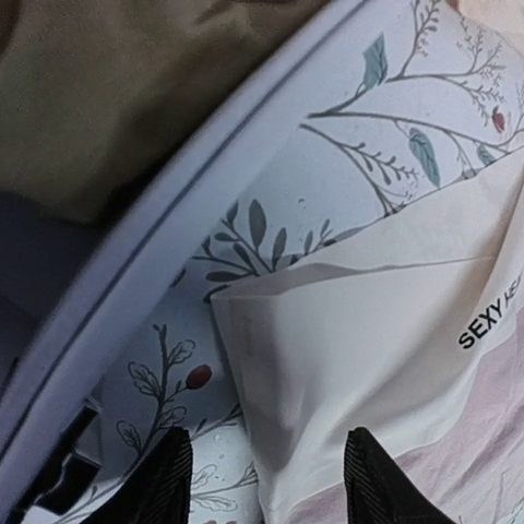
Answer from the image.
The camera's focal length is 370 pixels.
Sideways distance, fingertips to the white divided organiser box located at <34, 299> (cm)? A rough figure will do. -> 5 cm to the left
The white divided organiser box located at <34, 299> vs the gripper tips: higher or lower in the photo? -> higher
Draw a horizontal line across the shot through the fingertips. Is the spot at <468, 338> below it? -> no
